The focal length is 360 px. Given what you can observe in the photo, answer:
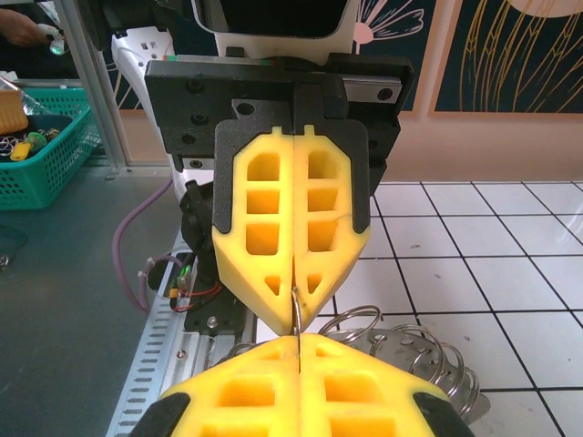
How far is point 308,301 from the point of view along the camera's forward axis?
110 mm

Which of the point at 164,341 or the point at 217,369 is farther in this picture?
the point at 164,341

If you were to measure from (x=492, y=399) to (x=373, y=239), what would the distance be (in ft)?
0.856

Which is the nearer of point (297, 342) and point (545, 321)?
point (297, 342)

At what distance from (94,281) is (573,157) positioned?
927mm

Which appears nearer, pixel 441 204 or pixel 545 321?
pixel 545 321

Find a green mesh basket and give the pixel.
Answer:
(41, 159)

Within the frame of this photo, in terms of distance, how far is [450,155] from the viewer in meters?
0.734

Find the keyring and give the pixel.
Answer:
[414, 350]

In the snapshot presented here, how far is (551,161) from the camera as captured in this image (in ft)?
2.461

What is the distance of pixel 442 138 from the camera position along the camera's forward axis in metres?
0.716

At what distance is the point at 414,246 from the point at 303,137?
1.543 feet

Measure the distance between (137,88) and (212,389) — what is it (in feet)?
1.409

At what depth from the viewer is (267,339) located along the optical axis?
16.43 inches

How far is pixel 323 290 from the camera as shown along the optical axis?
0.367 ft

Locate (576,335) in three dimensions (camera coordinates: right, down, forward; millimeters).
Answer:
(342, 136, 427)

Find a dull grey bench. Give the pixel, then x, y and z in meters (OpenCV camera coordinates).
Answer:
(55, 309), at (-0.298, 0.111, 0.450)

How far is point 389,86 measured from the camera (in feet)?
0.478

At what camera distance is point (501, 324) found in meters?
0.439

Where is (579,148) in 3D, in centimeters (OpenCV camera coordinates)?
(59.8, -15.2, 73.8)
